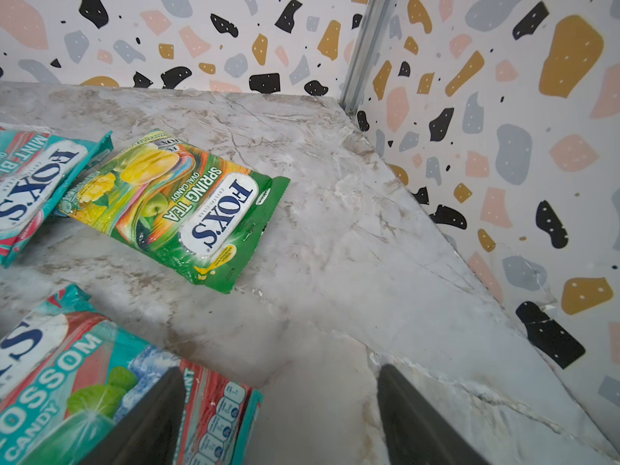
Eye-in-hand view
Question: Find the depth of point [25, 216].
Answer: 165 millimetres

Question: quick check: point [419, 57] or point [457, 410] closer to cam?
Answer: Point [457, 410]

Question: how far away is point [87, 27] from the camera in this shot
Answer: 320 millimetres

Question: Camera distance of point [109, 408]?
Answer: 115 millimetres

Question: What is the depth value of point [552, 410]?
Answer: 213 millimetres

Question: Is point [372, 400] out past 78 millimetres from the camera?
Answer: Yes

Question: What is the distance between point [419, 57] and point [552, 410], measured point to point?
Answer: 402 millimetres

